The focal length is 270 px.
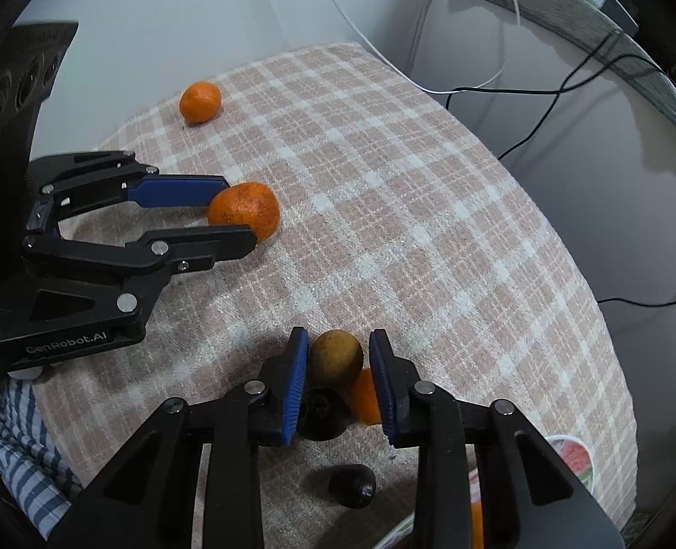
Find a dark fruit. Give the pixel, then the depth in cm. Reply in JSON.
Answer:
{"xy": [322, 414], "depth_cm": 10.7}

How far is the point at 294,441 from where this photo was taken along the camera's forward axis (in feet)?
0.382

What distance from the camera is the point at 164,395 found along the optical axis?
116 millimetres

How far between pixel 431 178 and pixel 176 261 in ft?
0.541

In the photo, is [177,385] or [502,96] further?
[502,96]

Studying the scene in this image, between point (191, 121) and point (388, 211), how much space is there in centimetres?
18.0

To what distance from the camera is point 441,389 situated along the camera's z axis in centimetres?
7.8

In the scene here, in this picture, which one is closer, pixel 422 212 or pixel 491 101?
pixel 422 212

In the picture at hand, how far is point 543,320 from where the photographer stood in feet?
0.480

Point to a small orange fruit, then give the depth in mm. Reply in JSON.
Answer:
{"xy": [364, 396], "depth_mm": 111}

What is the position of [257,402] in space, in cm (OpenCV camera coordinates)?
(-2.4, 3.9, 7.3)

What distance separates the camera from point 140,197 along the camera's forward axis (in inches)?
4.33

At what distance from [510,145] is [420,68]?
197mm

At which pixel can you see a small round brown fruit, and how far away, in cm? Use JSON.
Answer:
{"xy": [336, 358], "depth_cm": 11.2}

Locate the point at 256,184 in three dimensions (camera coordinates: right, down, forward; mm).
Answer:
(-42, -47, 131)

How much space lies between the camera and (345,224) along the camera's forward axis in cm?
15.8

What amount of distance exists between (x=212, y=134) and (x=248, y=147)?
0.041 metres

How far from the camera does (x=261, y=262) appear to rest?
14.7cm

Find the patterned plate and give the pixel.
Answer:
(573,455)

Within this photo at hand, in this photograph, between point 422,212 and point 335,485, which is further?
point 422,212

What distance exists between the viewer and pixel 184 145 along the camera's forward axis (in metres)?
0.174
